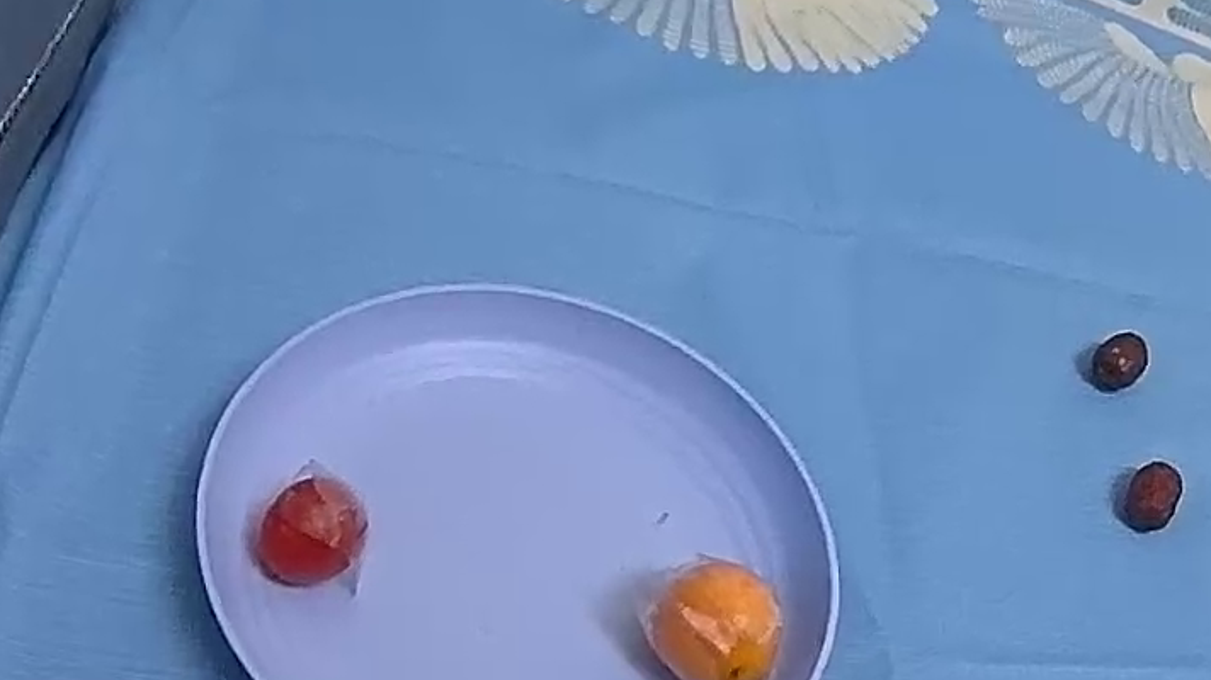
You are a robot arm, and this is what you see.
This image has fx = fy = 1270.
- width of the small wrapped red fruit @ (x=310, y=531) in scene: 36 mm
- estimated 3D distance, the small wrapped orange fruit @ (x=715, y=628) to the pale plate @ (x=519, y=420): 108 mm
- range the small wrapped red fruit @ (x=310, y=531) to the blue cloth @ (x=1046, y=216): 411 mm
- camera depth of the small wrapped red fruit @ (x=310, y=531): 356 mm
